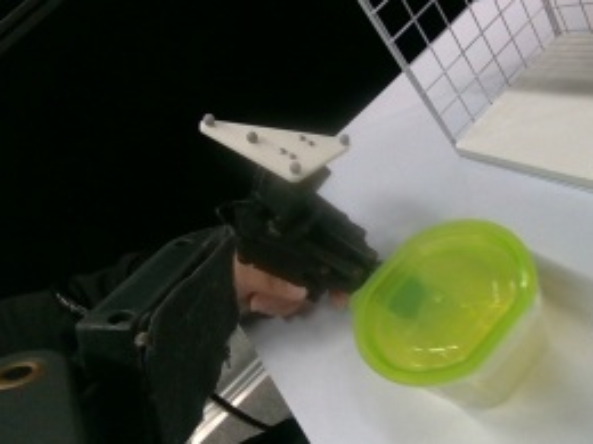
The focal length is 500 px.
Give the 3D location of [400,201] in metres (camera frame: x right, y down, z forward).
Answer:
(0.096, -0.019, 0.446)

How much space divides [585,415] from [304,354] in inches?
8.49

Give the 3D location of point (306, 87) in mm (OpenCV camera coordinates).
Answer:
(30, -320, 1197)

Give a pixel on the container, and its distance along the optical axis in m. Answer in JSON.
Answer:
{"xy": [443, 303], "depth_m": 0.251}

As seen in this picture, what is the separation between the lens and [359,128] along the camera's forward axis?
60.5 cm

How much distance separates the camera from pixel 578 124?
34.1 cm

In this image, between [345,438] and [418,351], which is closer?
[418,351]

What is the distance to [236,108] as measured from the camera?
3.855 feet

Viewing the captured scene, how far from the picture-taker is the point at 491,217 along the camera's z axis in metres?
0.357

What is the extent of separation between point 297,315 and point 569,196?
23.9cm

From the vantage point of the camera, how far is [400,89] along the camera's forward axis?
23.85 inches

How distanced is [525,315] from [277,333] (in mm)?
255

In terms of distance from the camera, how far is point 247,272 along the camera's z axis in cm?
37.0

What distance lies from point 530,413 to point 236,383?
1.303 meters

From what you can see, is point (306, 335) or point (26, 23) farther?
point (26, 23)

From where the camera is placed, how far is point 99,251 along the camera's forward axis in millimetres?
1226

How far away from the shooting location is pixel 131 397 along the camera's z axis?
0.229ft

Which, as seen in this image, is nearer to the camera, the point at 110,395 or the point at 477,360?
the point at 110,395
